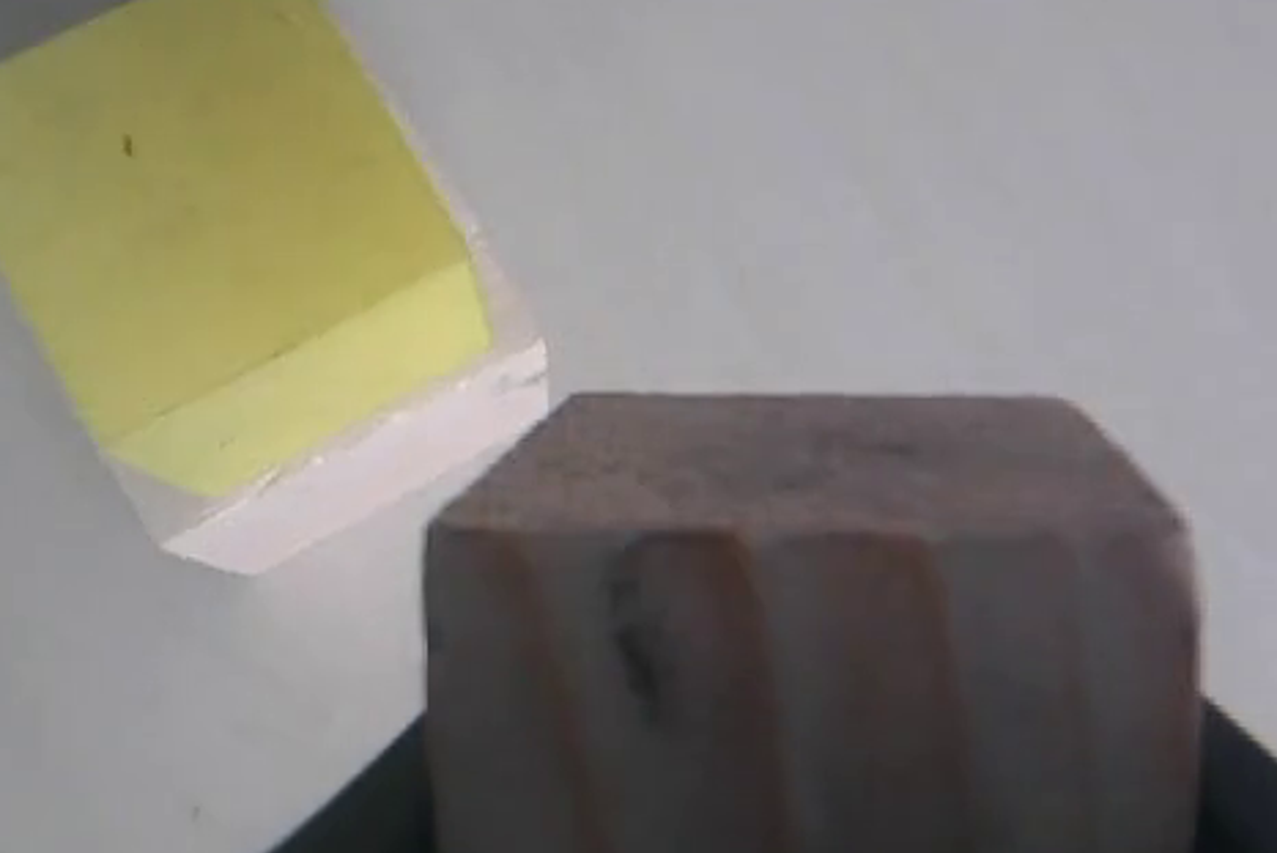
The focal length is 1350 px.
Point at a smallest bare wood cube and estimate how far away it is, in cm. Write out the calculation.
Pixel: (815, 703)
Edges: (428, 748), (1196, 748)
Span in the image = 1196 − 428 = 768 px
Physical span ≈ 4.6 cm
Distance from the camera = focal length × physical span / span in the image = 1350 × 4.6 / 768 = 8.1 cm
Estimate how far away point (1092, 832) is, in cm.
8.3
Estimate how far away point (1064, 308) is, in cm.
37.9
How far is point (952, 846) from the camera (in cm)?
8.2
